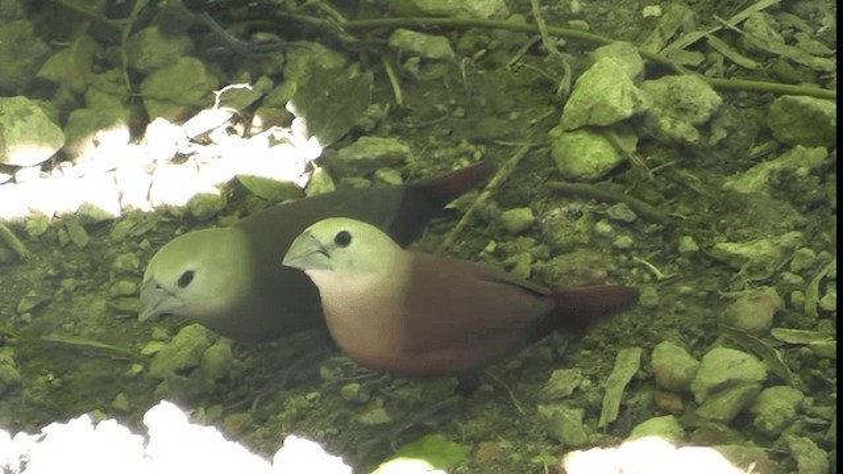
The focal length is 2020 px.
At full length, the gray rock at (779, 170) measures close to 33mm.
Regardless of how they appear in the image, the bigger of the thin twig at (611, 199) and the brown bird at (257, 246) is the brown bird.
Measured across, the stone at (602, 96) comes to 25mm.
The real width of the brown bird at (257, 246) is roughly 36mm.
